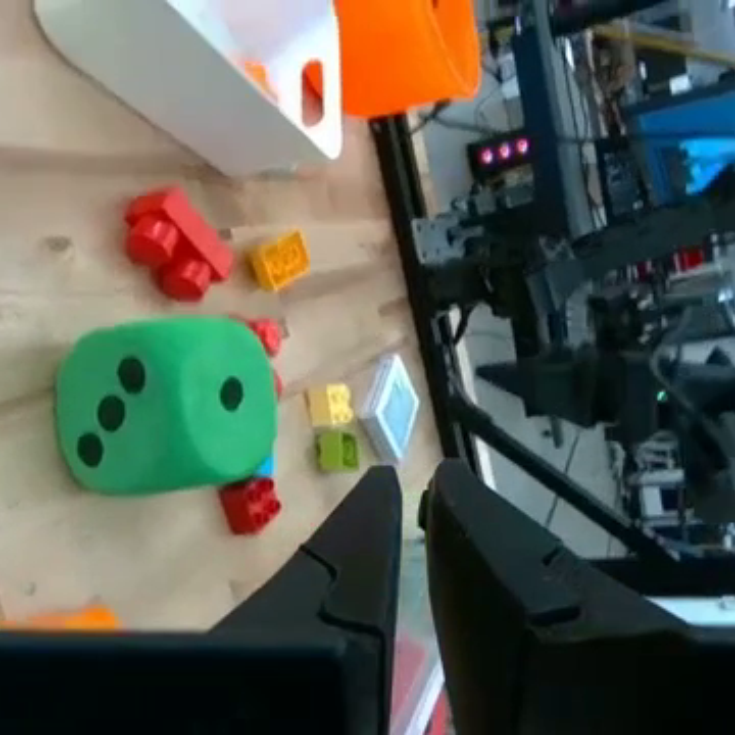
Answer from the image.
**Question:** Would the green die @ 168,409 survive a crop that discards the right half of the image?
**Answer:** yes

**Question:** Pushing it toward the image centre, which direction does the green die @ 168,409 go: left or right?
**Answer:** right

**Question:** If the red block @ 250,501 gets picked up only if it is not farther from the camera than the green die @ 168,409, does the red block @ 250,501 get picked up?
**Answer:** no

**Question:** Which thirds line could the red block @ 250,501 reach without crossing the centre of the frame: left or right?
**Answer:** left

